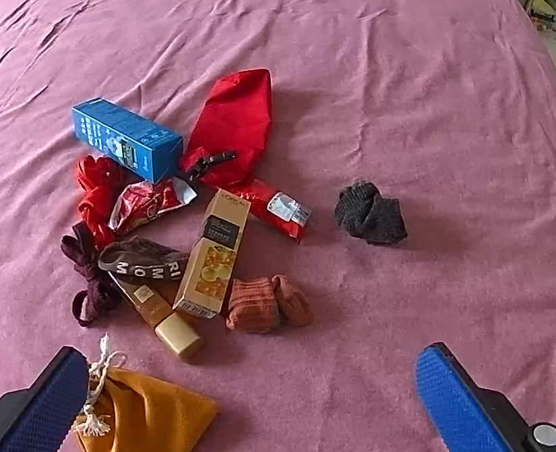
1. Compute the depth of the surface at (388, 80) in camera coordinates.
1) 21.7 inches
2) 54.3 inches
3) 34.3 inches
4) 85.9 inches
1)
2. What's the distance from my viewpoint to the surface at (28, 289)?
1) 6.7 inches
2) 10.4 inches
3) 16.2 inches
3)
3. Distance of the surface at (509, 384) from the lens?
1) 46.7 inches
2) 20.0 inches
3) 13.1 inches
4) 30.6 inches
3)
